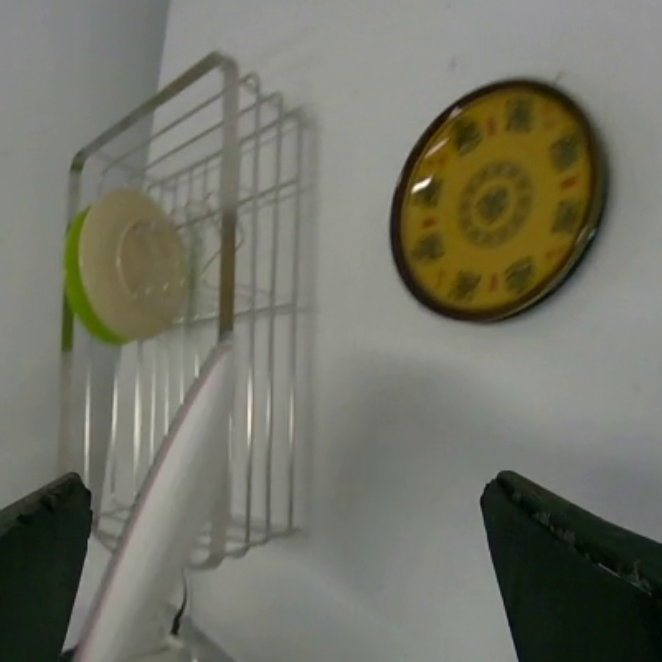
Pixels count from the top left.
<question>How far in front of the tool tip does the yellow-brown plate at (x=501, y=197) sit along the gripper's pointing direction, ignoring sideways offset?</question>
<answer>~276 millimetres</answer>
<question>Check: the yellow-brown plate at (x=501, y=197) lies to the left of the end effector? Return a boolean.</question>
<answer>false</answer>
